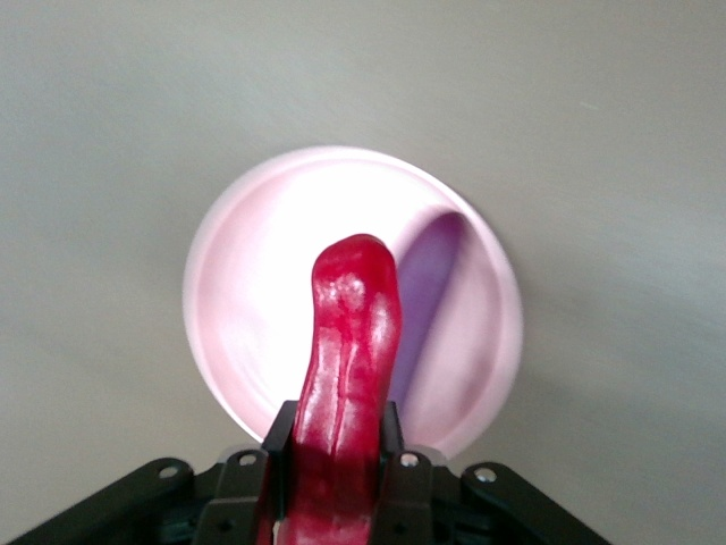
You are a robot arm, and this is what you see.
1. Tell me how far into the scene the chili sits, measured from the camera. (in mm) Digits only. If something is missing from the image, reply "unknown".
126
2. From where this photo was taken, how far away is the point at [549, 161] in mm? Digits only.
246
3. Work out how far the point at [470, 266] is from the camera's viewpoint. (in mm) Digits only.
250
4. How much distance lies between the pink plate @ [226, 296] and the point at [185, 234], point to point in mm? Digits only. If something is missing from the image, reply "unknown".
54
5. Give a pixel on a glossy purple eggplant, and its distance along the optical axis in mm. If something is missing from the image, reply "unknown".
unknown
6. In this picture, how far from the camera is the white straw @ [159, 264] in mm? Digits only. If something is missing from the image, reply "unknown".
unknown
